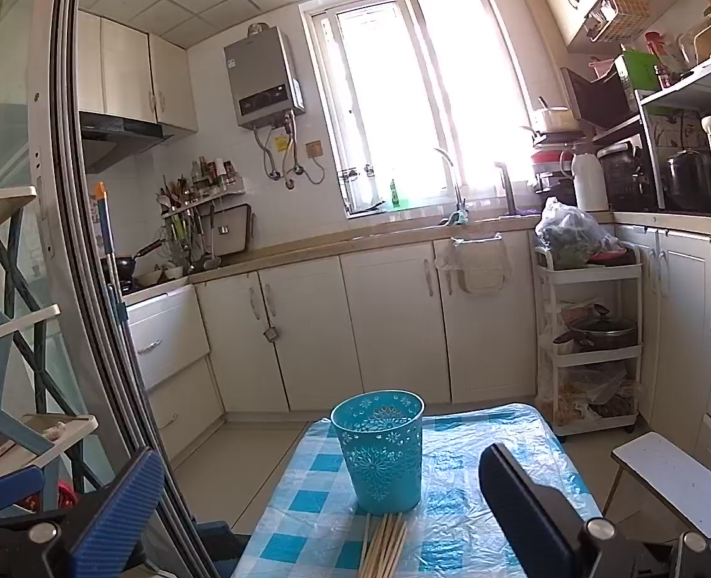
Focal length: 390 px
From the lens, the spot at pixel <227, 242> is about 7 ft away.
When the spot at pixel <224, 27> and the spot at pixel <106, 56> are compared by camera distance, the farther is the spot at pixel <224, 27>.
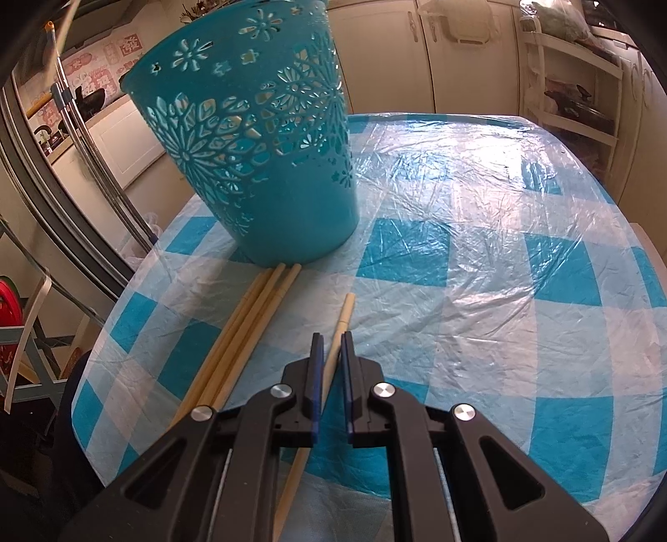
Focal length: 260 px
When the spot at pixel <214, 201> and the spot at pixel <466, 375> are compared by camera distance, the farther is the spot at pixel <214, 201>.
